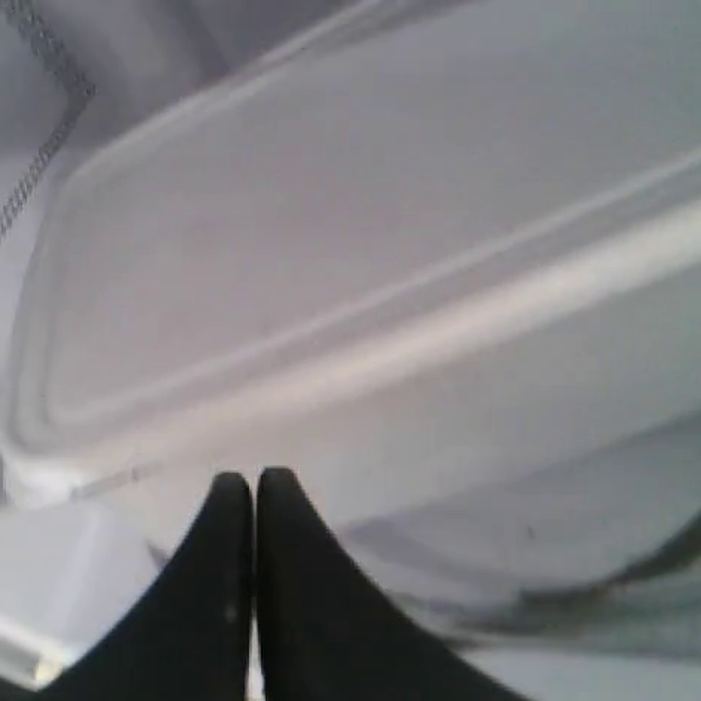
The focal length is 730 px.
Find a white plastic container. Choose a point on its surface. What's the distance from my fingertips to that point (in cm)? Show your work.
Where the fingertips would meet: pixel (247, 523), depth ≈ 12.0 cm
White plastic container: pixel (410, 267), depth ≈ 13.3 cm
Forward = object depth - fingertip depth = 13.3 - 12.0 = 1.3 cm
Right of the fingertips ≈ 3.0 cm
Down from the fingertips ≈ -4.3 cm
Total distance = sqrt(forward^2 + right^2 + down^2) = sqrt(1.3^2 + 3.0^2 + (-4.3)^2) = 5.4 cm
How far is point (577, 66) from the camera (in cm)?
14.6
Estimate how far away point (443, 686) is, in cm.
6.2
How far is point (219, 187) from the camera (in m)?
0.186
